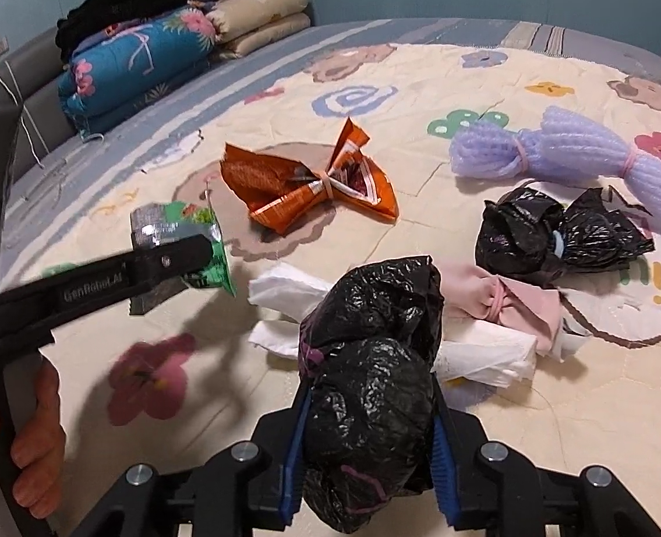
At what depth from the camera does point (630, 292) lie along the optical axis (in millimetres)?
162

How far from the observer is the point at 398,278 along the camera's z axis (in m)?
0.113

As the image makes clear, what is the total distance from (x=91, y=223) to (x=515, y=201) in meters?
0.485

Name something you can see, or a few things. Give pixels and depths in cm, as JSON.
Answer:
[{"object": "crumpled black plastic bag", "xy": [373, 380], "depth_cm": 9.1}]

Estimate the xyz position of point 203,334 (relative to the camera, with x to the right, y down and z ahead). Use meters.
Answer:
(-0.087, 0.044, 0.231)

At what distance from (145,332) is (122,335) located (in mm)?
24

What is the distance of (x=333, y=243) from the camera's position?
26.3cm

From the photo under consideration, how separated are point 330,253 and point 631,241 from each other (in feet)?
0.684

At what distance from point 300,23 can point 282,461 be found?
202.3 cm

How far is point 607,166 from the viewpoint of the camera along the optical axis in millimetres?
194

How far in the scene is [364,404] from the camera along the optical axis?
0.087m

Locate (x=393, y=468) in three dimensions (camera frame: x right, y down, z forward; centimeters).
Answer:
(1.5, 5.2, 8.2)

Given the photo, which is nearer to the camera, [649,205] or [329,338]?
[329,338]

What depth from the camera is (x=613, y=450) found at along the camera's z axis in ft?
0.361

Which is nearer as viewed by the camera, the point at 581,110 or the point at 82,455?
the point at 82,455

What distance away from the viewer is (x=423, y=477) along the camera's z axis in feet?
0.323

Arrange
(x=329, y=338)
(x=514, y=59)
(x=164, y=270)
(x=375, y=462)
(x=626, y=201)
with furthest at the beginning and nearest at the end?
(x=514, y=59)
(x=626, y=201)
(x=164, y=270)
(x=329, y=338)
(x=375, y=462)

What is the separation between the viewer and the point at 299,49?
1127mm
